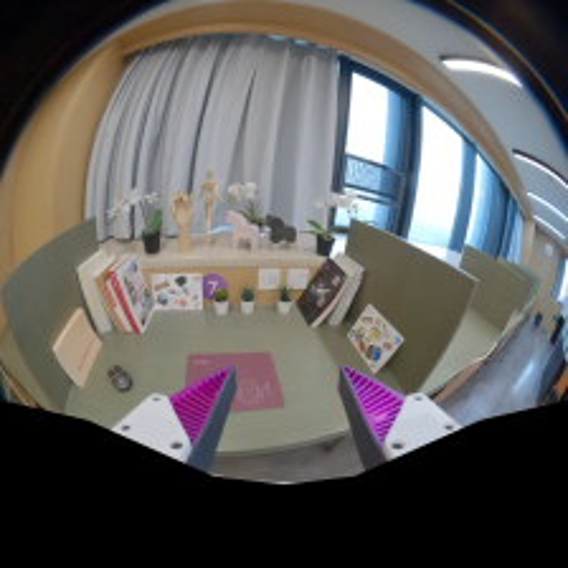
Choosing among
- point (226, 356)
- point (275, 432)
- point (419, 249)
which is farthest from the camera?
point (226, 356)

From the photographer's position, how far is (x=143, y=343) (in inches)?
24.57

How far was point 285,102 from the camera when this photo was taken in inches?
36.65

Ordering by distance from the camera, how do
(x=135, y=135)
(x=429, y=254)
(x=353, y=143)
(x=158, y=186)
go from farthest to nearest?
1. (x=353, y=143)
2. (x=158, y=186)
3. (x=135, y=135)
4. (x=429, y=254)

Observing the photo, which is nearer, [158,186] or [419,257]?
[419,257]

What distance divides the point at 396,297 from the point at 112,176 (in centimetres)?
143.2

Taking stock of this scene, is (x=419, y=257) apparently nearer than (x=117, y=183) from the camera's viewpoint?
Yes

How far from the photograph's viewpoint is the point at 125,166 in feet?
2.420

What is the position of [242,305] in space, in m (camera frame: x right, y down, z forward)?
(-0.167, 0.088, 0.864)

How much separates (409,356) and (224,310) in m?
0.679

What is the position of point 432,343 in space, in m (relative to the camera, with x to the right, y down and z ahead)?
(0.395, 0.161, 0.480)

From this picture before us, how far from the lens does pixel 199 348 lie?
659 millimetres

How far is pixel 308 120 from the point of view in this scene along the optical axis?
955 millimetres

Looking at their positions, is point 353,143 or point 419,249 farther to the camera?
point 353,143

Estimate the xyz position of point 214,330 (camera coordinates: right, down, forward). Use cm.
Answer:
(-25.0, 17.0, 75.4)

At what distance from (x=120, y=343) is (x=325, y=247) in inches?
35.43

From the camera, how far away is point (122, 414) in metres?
0.369

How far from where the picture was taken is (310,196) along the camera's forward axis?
1189 millimetres

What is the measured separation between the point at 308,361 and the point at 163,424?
63.9cm

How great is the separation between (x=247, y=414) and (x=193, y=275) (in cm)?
55.3

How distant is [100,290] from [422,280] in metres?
1.000

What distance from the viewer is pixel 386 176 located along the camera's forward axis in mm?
1407

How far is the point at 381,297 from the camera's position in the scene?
693mm
